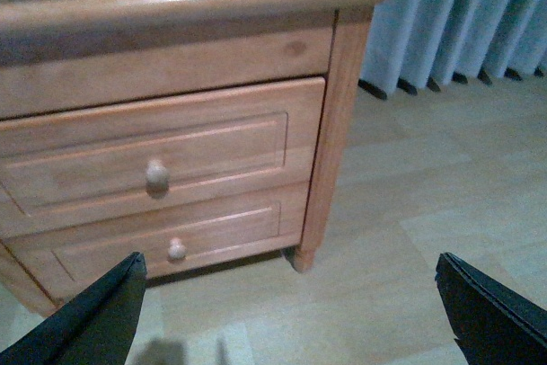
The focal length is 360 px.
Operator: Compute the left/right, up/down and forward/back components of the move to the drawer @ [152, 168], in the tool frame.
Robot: 12 centimetres to the left; 10 centimetres down; 26 centimetres forward.
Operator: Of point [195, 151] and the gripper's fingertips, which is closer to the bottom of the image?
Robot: The gripper's fingertips.
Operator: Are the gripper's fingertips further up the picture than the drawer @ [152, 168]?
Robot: No.
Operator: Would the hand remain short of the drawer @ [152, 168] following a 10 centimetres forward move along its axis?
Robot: Yes.
